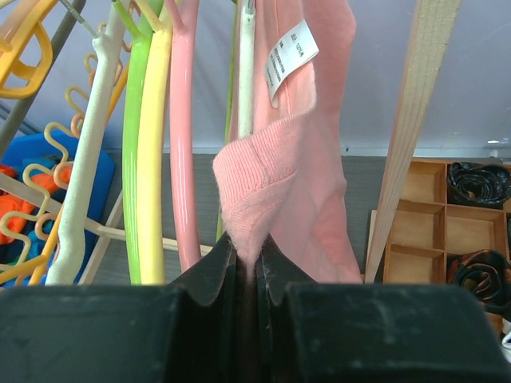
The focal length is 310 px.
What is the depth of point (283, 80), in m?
0.147
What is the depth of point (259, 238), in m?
0.109
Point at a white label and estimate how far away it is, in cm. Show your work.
Position in the image: (295, 48)
Edge pixels: (267, 85), (310, 31)
Apparent size = √((310 − 267)² + (85 − 31)²) = 69 px
Real size ≈ 3.0 cm
Distance from the camera = focal length × real size ÷ apparent size = 310 × 3.0 ÷ 69 = 13.5 cm
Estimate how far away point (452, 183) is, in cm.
53.6
